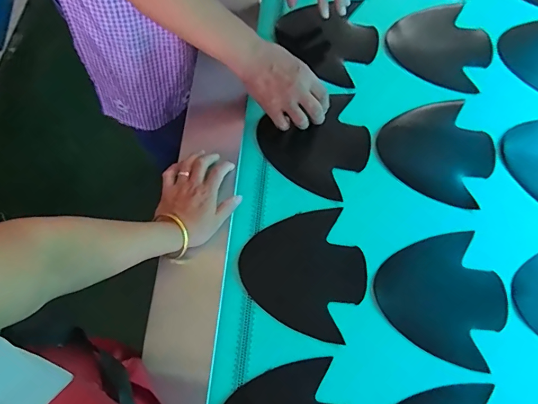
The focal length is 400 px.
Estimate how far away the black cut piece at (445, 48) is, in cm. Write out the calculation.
Opposite edges: (386, 48), (493, 49)
Real span ≈ 19.7 cm
Apparent span = √((493 - 386)² + (49 - 48)²) = 107 px
Distance from the camera = focal length · real span / apparent span = 400 · 19.7 / 107 = 73.6 cm
